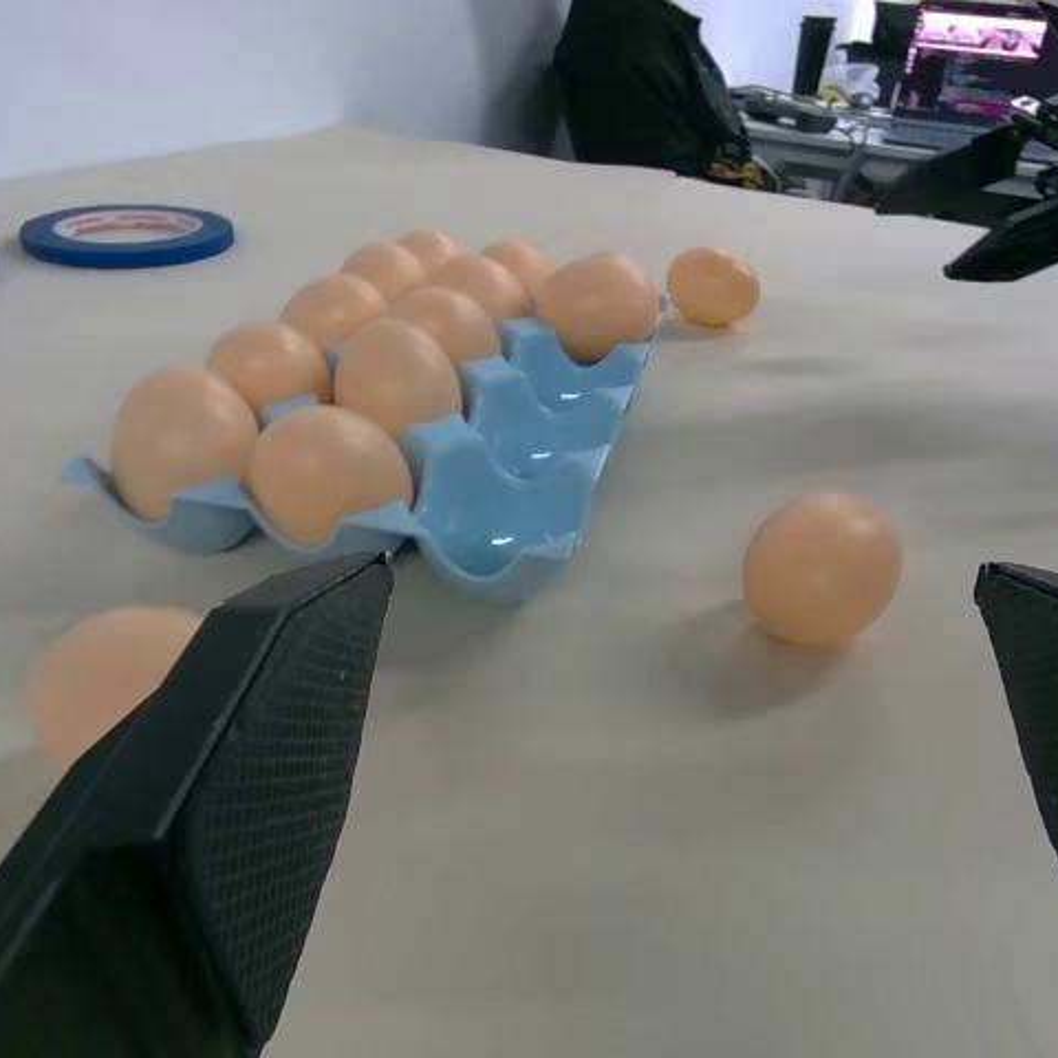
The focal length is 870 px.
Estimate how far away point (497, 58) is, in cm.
103.5
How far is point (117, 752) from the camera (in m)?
0.062
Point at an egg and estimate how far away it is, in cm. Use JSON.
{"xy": [181, 435], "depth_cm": 23.7}
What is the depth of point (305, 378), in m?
0.273
